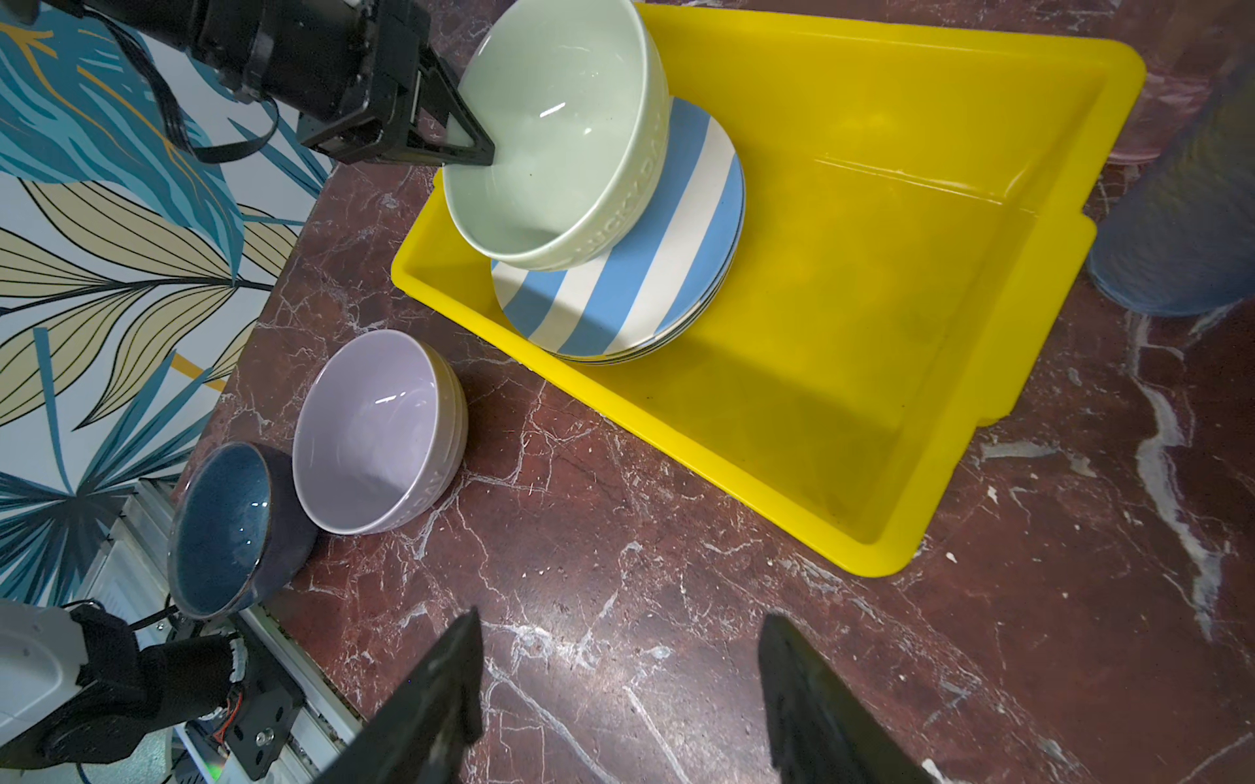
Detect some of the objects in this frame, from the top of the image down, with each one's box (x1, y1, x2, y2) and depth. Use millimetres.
yellow plastic tray: [392, 5, 1145, 576]; 290 mm
blue striped plate: [492, 99, 745, 362]; 313 mm
purple bowl: [293, 330, 467, 534]; 431 mm

